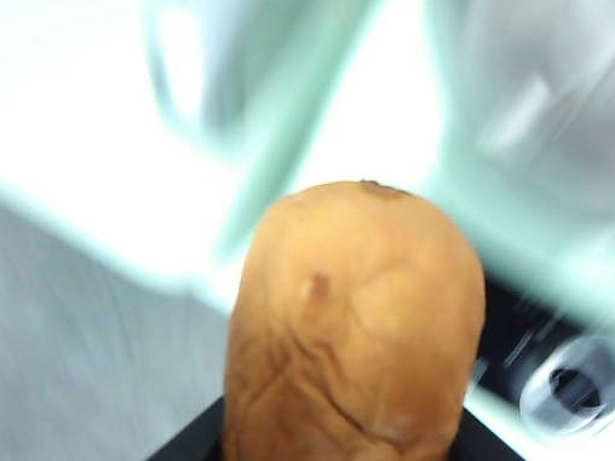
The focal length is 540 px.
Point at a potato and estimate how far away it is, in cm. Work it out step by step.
Location: (360, 312)
Endpoints: (227, 367), (464, 391)
Size in the image = sqrt((464 - 227)^2 + (391 - 367)^2) = 238 px
True size ≈ 4.3 cm
Distance = focal length * true size / size in the image = 540 * 4.3 / 238 = 9.8 cm
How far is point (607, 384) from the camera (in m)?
0.220
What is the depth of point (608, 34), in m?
0.200
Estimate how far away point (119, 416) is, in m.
0.310
